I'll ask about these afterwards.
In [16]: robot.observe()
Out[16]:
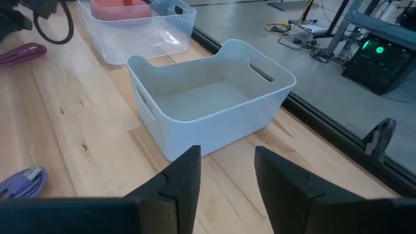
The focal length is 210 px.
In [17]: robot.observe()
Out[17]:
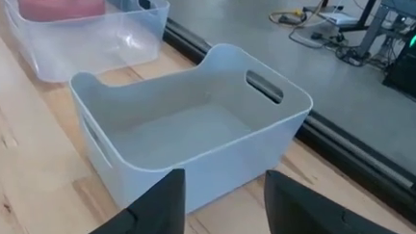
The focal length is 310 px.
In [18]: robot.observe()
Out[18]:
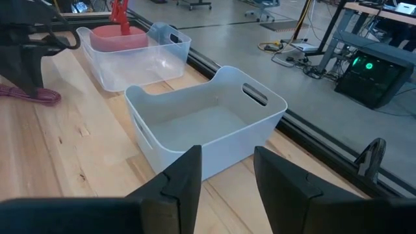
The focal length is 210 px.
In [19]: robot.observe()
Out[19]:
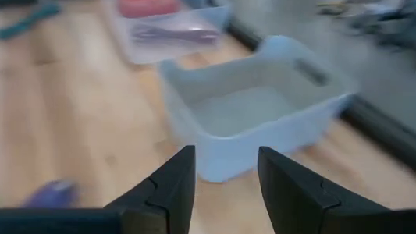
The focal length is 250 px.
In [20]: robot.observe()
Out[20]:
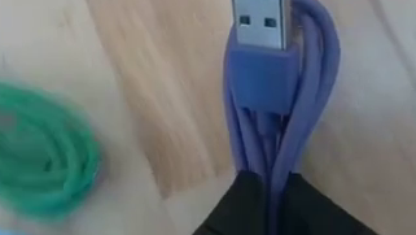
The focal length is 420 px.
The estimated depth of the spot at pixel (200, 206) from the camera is 12cm.
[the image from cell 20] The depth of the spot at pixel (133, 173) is 12cm.
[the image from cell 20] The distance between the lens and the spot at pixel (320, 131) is 11cm.
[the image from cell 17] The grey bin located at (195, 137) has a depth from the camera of 35cm.
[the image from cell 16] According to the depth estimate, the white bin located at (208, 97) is 36cm from the camera.
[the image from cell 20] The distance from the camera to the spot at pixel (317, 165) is 11cm.
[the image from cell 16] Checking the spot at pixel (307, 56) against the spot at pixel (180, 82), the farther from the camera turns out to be the spot at pixel (307, 56).
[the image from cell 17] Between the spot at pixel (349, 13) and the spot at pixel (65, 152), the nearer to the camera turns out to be the spot at pixel (65, 152).
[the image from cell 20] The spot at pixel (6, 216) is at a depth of 13cm.
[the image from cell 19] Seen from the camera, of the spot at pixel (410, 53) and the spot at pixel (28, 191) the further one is the spot at pixel (410, 53).
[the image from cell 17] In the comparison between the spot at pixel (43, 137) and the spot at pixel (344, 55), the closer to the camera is the spot at pixel (43, 137).
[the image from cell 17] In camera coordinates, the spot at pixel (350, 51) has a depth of 308cm.
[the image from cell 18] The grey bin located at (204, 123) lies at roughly 36cm from the camera.
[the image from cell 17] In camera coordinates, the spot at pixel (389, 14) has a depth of 298cm.
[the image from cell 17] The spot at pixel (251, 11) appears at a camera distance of 367cm.
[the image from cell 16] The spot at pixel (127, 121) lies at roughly 29cm from the camera.
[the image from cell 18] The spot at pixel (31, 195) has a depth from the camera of 23cm.
